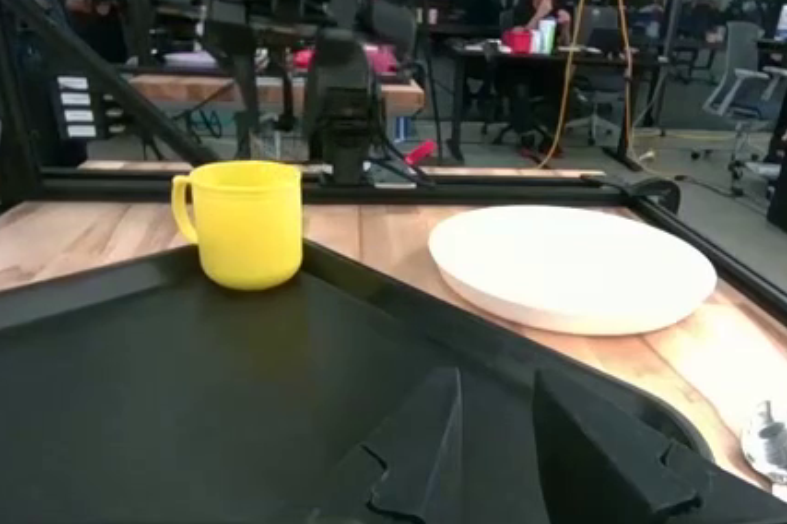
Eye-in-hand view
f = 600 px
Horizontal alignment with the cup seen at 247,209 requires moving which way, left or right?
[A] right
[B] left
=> B
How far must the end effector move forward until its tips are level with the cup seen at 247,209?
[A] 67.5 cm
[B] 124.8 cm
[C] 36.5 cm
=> C
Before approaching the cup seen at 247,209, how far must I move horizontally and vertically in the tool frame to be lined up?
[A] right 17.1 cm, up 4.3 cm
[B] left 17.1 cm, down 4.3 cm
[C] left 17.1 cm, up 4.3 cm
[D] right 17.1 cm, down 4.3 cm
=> B
